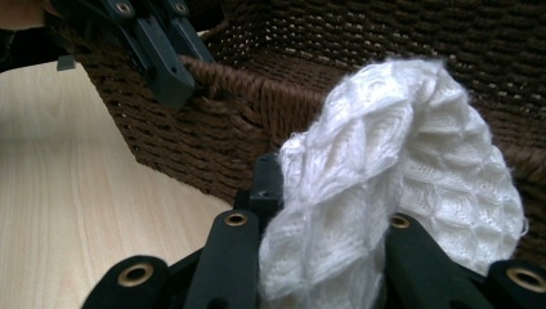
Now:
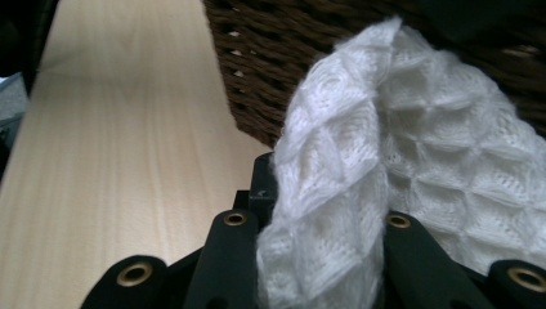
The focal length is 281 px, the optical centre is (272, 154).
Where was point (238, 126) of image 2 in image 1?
[138, 160]
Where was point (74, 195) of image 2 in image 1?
[13, 221]
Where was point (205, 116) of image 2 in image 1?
[115, 157]
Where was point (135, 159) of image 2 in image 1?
[62, 191]
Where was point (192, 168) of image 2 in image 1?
[104, 191]
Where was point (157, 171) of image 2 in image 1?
[78, 197]
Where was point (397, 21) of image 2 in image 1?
moved
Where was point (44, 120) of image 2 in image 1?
out of view
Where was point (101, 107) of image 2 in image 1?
[33, 160]
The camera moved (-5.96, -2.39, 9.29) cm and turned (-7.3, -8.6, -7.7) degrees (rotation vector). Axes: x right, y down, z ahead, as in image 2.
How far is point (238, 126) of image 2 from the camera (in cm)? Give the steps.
Same point in image 1: (138, 160)
Lens distortion: small
Without the rotation = (138, 160) rotated by (7.3, 8.6, 7.7) degrees = (188, 110)
Disparity in x = 188 - 238 = -50 px
Pixels from centre = 188 - 272 = -84 px
Depth = (focal length × move right - pixels from centre × move ahead) / disparity = (281 × (-5.96) - (-84) × 9.29) / (-50) = (-1674.76 - (-780.36)) / (-50) = -894.4 / (-50) = 17.9 cm
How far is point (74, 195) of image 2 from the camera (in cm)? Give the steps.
Same point in image 1: (13, 221)
Lens distortion: small
Without the rotation = (13, 221) rotated by (7.3, 8.6, 7.7) degrees = (81, 151)
Disparity in y = 151 - 195 = -44 px
Pixels from centre = 151 - 154 = -3 px
Depth = (focal length × move down - pixels from centre × move ahead) / disparity = (281 × (-2.39) - (-3) × 9.29) / (-44) = (-671.59 - (-27.87)) / (-44) = -643.72 / (-44) = 14.6 cm
